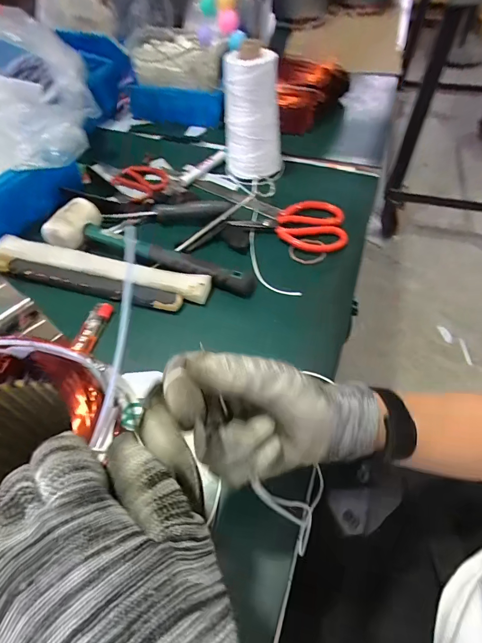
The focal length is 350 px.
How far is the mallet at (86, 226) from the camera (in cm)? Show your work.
Endpoints: (44, 223), (256, 282)
Real size ≈ 28.4 cm
Apparent size = √((256 − 44)² + (282 − 223)²) = 220 px
Distance = focal length × real size ÷ apparent size = 350 × 28.4 ÷ 220 = 45.2 cm
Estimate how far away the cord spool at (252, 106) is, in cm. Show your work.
Endpoints: (261, 48), (266, 177)
Real size ≈ 19.0 cm
Apparent size = √((266 − 261)² + (177 − 48)²) = 129 px
Distance = focal length × real size ÷ apparent size = 350 × 19.0 ÷ 129 = 51.6 cm
